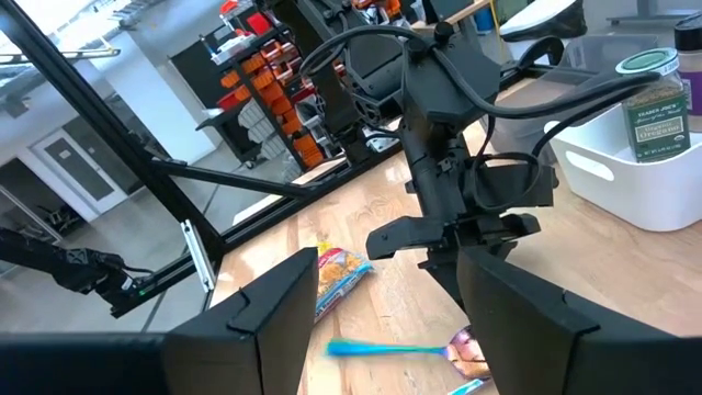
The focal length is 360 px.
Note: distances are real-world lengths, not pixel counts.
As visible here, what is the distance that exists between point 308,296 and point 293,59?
231.6 cm

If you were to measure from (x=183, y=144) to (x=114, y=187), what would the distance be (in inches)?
41.07

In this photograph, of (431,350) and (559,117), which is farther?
(559,117)

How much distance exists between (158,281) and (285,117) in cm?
207.9

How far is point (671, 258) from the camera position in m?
0.285

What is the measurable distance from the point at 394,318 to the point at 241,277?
1.158 feet

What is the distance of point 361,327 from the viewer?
0.396 metres

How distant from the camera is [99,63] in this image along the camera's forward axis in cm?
437.8

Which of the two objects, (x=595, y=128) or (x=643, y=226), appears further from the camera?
(x=595, y=128)

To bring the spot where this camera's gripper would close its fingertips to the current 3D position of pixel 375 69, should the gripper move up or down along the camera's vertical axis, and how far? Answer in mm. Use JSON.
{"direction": "up", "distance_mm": 142}

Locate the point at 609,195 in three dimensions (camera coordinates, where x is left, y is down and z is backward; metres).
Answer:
(-0.242, -0.003, -0.330)

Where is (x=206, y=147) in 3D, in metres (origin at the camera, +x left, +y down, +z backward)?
(2.078, -0.740, -5.044)

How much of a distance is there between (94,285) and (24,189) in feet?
16.664

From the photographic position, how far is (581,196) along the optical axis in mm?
382

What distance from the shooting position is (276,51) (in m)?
2.118

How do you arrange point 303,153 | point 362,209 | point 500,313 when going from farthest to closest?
point 303,153, point 362,209, point 500,313

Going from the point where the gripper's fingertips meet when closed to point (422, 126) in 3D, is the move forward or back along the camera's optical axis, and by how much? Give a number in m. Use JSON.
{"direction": "forward", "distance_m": 0.174}

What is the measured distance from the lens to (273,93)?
103.33 inches

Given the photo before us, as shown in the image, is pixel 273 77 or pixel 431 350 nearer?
pixel 431 350

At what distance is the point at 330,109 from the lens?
25.39 inches

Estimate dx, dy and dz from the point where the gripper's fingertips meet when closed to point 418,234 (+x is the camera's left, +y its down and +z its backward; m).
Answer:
(-0.035, 0.006, -0.138)

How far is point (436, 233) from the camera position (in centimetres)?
25.5

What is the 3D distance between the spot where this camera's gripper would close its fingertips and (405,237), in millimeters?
140

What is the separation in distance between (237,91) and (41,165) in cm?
336.5

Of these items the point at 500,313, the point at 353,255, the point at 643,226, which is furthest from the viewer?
the point at 353,255

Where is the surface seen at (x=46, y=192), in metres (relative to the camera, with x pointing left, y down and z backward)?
(3.879, -0.087, -4.445)

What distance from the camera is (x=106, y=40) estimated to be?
431.3 cm
